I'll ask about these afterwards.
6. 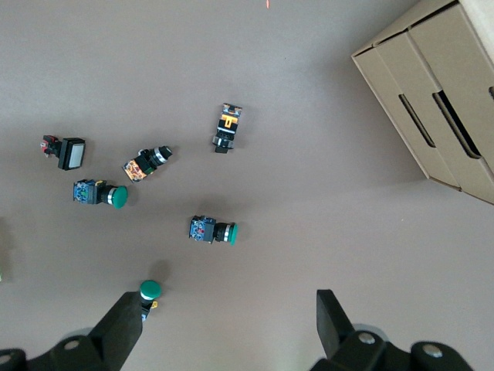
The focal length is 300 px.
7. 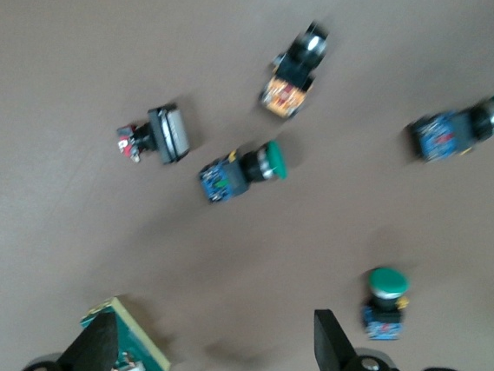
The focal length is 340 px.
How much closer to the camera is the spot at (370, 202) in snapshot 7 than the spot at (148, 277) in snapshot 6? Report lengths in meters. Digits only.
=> 0.210
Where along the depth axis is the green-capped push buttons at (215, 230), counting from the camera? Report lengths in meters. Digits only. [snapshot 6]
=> 0.504
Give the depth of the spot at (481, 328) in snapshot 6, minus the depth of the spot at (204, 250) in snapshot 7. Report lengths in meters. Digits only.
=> 0.203
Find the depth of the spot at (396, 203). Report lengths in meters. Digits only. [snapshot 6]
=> 0.510
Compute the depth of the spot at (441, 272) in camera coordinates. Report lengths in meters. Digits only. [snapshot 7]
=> 0.371
